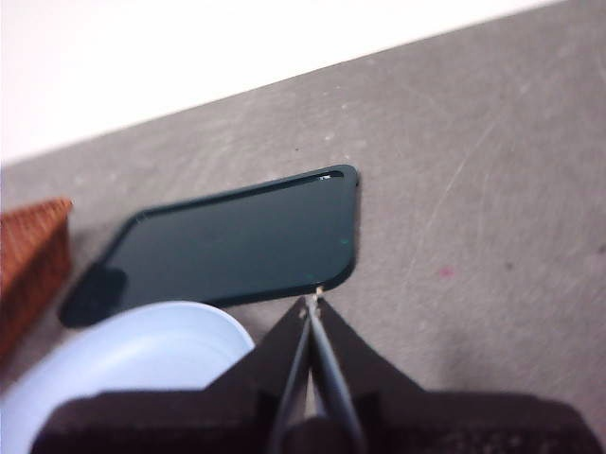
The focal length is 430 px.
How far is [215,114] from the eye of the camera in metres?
0.700

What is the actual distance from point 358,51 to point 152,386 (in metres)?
0.595

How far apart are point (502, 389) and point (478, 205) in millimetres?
150

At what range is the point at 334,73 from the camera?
2.206 feet

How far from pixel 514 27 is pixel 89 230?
1.988 feet

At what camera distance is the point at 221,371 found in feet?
0.908

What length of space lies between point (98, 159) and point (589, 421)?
72.2 cm

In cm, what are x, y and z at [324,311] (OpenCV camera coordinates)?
(0.4, 2.4, 11.7)

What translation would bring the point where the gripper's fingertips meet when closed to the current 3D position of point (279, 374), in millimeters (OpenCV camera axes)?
(-7, 0, -38)

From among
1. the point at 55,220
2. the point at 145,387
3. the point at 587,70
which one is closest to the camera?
the point at 145,387

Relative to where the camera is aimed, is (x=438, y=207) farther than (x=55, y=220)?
No

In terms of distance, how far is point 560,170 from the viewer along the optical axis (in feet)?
1.055

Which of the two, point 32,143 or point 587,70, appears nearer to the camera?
point 587,70

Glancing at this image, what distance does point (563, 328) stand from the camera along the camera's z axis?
0.734 ft

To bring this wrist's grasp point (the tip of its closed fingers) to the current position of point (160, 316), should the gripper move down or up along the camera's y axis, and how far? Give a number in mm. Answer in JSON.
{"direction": "down", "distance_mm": 36}

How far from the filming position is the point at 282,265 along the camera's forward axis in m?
0.331

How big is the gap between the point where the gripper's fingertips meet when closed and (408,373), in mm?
131

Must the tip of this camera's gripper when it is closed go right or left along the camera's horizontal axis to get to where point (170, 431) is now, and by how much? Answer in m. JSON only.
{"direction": "left", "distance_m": 0.018}

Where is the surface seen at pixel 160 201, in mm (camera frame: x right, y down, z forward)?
(-174, -28, 496)

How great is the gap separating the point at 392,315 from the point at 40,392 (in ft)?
0.796

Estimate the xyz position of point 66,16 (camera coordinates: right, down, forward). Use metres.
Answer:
(-0.397, -0.342, 0.696)

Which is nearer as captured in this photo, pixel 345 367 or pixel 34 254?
pixel 345 367

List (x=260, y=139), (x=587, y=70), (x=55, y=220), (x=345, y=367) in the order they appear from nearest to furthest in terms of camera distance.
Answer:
(x=345, y=367) → (x=55, y=220) → (x=587, y=70) → (x=260, y=139)

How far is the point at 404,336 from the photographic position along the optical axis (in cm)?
25.2

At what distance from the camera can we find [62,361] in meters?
0.302

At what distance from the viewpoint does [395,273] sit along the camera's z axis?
0.294 metres

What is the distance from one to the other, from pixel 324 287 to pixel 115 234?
0.884 ft
